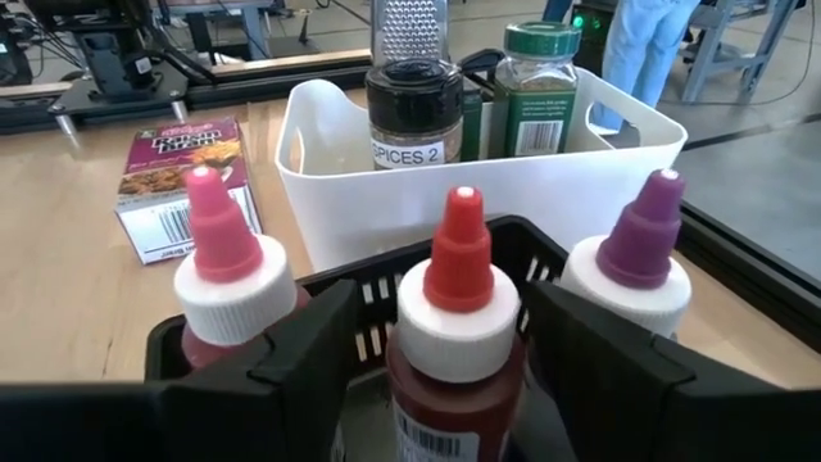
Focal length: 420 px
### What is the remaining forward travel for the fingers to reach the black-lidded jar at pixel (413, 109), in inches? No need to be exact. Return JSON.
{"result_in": 3}

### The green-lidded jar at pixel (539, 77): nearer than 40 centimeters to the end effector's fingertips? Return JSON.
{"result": true}

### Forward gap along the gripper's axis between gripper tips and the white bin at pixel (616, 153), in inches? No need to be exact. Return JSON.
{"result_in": 3}

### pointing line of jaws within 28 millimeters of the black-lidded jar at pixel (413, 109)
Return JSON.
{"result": false}

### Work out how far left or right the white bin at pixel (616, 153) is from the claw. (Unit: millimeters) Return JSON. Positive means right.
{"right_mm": 81}

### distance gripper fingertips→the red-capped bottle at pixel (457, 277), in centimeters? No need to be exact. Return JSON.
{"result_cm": 3}

